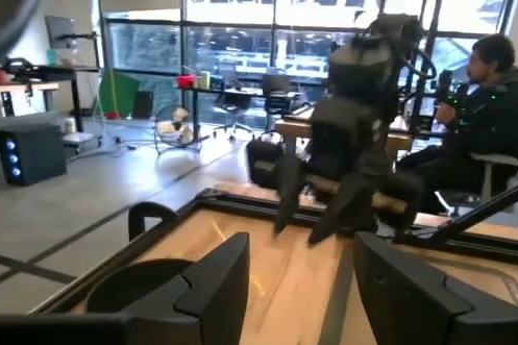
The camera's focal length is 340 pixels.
1. If the end effector should aim straight at the dark bowl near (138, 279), what in-plane move is needed in metres?
left 0.186 / down 0.201
2. fingertips to the dark bowl, forward component along the approach axis only in metres?
0.273
